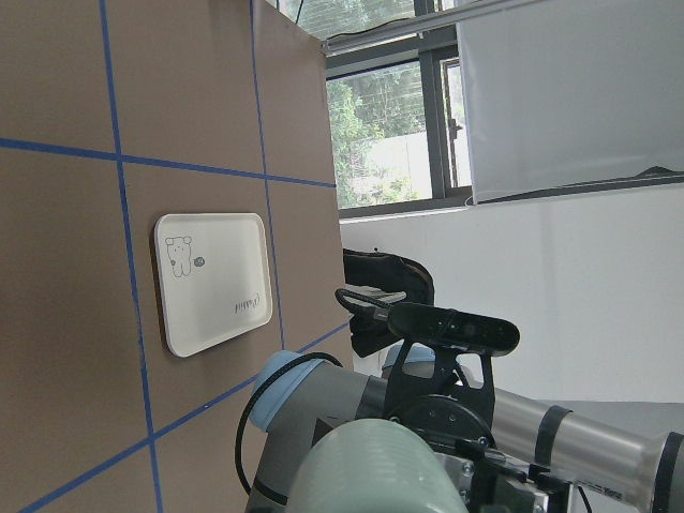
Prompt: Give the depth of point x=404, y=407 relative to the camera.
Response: 34cm

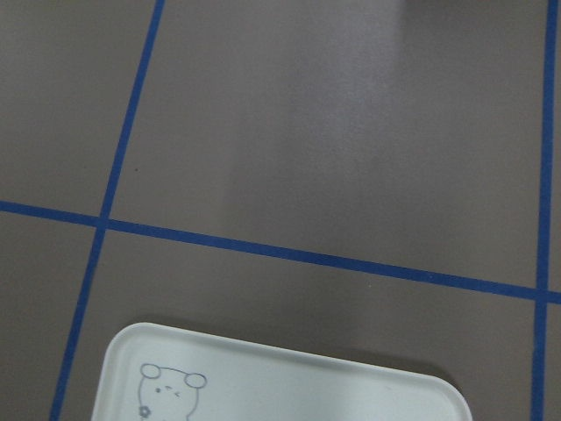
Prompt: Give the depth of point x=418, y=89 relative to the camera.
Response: 39cm

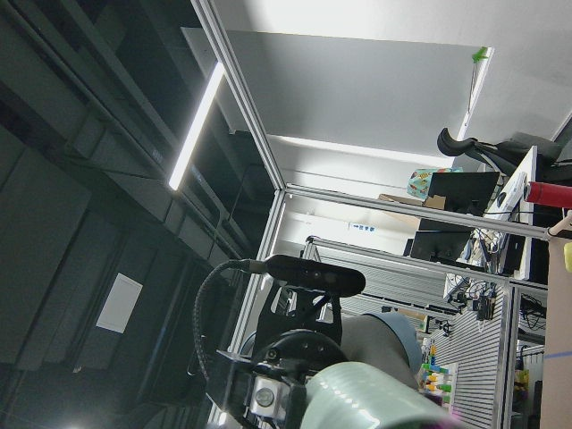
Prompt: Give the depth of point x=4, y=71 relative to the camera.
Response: 231cm

